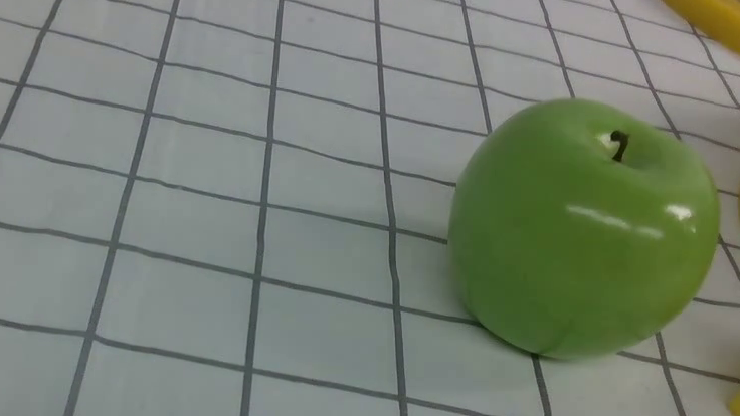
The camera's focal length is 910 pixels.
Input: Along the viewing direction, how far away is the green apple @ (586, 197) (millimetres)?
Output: 259 millimetres
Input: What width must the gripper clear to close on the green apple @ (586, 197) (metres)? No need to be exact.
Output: 0.08 metres
